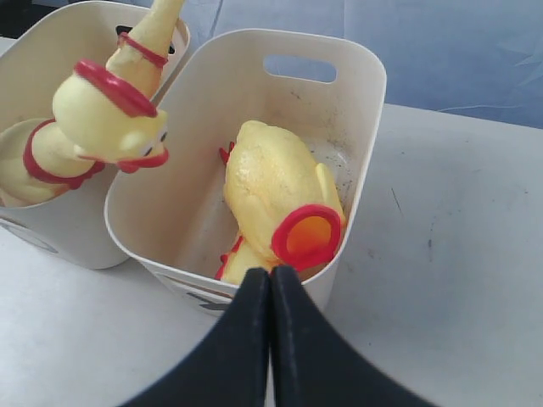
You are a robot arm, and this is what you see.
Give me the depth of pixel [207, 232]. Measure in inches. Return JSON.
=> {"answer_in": 17.0}
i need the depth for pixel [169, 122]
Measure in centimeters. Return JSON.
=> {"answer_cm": 36.2}
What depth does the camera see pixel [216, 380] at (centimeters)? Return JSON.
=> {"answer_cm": 6.5}
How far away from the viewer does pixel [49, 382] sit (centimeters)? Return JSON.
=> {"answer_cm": 37.0}
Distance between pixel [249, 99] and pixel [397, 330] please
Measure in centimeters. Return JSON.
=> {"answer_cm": 27.1}
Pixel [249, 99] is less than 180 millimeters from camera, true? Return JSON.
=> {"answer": false}
